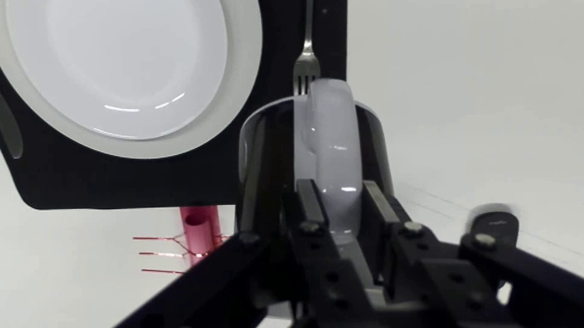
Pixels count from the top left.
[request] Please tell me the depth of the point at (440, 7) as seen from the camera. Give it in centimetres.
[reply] 40.6 cm
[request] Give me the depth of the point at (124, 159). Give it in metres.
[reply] 0.463 m
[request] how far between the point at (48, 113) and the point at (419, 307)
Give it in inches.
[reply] 16.0 in
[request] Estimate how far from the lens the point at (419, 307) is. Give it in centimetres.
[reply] 10.8 cm
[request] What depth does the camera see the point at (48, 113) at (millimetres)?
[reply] 407 mm
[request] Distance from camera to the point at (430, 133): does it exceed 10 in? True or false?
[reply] true
